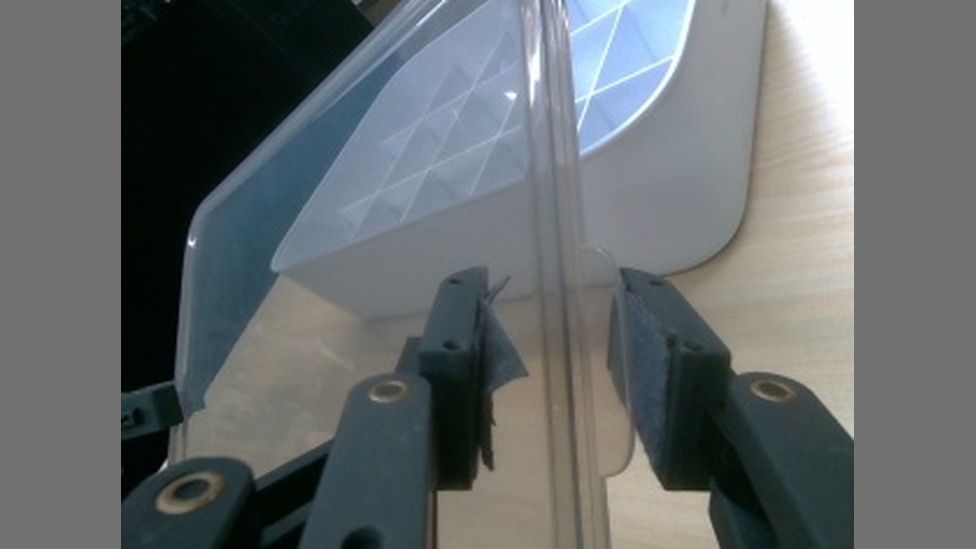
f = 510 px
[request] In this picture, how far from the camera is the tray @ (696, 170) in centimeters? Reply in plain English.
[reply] Approximately 18.0 centimeters.
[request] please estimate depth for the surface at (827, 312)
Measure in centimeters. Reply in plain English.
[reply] About 16.7 centimeters from the camera.
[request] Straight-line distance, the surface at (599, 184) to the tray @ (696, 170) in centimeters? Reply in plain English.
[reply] About 3.5 centimeters.
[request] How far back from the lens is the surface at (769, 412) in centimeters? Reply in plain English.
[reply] It's roughly 6.3 centimeters from the lens.
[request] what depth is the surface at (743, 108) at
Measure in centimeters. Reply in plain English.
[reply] It's about 21.4 centimeters away.
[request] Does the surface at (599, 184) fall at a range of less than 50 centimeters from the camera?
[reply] yes
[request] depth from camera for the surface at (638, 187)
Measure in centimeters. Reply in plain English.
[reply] I'd say 18.2 centimeters.
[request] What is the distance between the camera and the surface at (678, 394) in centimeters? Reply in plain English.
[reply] That's 7.1 centimeters.
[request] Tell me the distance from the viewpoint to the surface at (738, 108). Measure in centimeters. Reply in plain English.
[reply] The surface at (738, 108) sits about 21.0 centimeters away.
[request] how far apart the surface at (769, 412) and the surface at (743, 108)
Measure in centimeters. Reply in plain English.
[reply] Looks like 19.2 centimeters.
